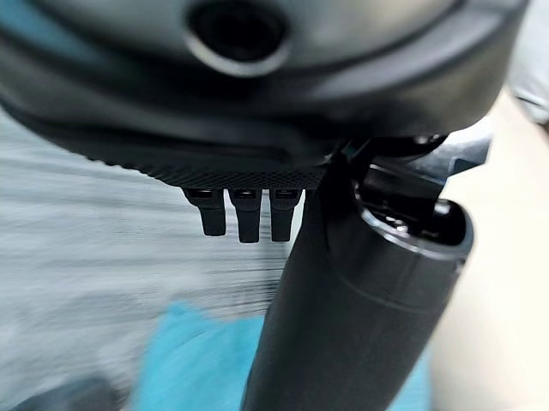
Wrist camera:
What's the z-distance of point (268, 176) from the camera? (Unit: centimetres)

That's 7.9 cm.

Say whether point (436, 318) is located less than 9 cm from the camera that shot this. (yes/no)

yes

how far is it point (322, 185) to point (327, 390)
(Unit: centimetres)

Roughly 6.0 cm in a straight line.

